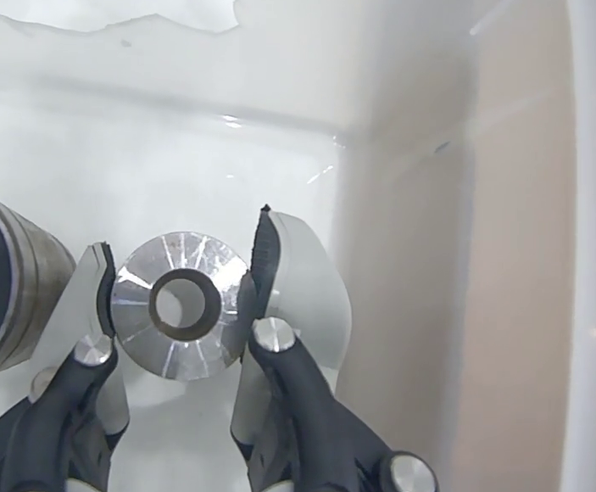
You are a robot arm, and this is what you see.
[request] Would you say pixel <288, 406> is behind pixel <385, 255>, depth-wise, from the camera's view? Answer yes or no.
[reply] no
[request] At what distance from the camera does pixel <490, 273> appear? Give it in millimeters. Number only.
[reply] 106
[request] What's the depth of pixel <406, 343> in this frame? Give it in millimeters. Number only.
[reply] 131
[request] Estimate the distance from the camera to pixel <13, 93>. Give it in millimeters. Number only.
[reply] 143
[request] Find the distance between pixel <391, 198> and the camera. Give it in millimeters. Number only.
[reply] 154
[request] need distance pixel <490, 273> to pixel <385, 255>
Give it in millimeters. Number only.
[reply] 48
[request] what depth is pixel <131, 433> at
Give it in millimeters. Number only.
[reply] 143
